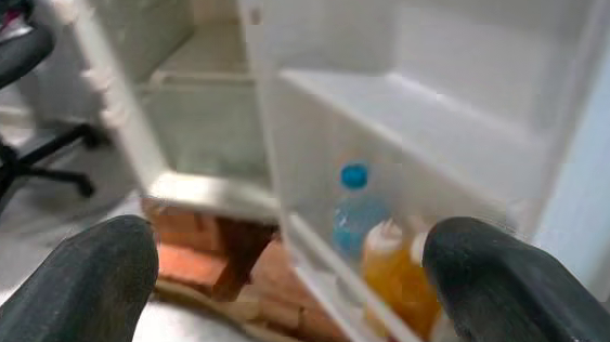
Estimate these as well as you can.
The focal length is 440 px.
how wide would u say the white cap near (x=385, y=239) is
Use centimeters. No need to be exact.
4 cm

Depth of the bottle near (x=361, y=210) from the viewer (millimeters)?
504 mm

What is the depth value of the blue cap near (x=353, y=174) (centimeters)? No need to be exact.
49 cm

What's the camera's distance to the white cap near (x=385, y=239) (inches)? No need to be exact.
18 in

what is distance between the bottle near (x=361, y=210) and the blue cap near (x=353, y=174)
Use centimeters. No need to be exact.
4 cm

